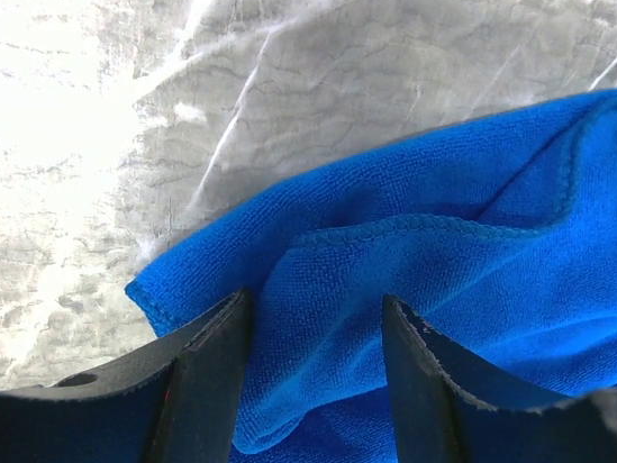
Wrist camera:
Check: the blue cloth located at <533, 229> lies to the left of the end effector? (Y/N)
N

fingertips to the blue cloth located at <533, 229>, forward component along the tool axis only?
0.7 inches

